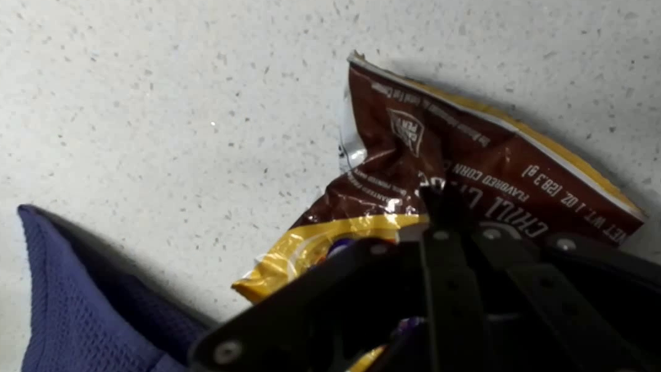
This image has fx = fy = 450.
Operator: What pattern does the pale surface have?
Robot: The pale surface is speckled with small grey flecks.
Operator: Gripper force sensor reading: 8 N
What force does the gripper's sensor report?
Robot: The gripper's force sensor reports 8 N.
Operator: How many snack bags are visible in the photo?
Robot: One snack bag.
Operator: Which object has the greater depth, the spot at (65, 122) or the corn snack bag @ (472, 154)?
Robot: The spot at (65, 122)
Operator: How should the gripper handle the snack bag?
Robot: It should grip the bag gently, so that the packaging does not burst and the contents are not crushed.
